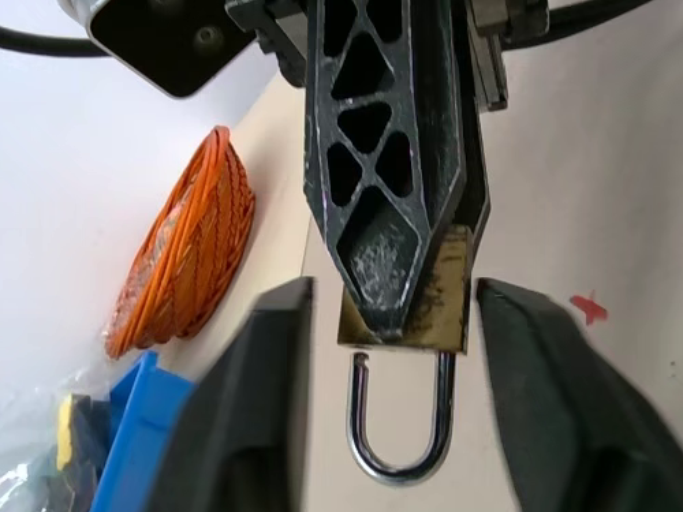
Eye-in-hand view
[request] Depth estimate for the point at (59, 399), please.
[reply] 50.0 centimeters
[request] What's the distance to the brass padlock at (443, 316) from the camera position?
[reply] 8.8 centimeters
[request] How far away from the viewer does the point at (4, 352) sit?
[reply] 57.7 centimeters
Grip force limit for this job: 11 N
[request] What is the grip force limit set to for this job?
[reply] 11 N
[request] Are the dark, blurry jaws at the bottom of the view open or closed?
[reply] Open, with a gap between them
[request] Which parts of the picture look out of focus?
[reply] The dark fingers in the foreground
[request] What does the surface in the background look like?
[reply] A plain, pale, off-white or beige surface
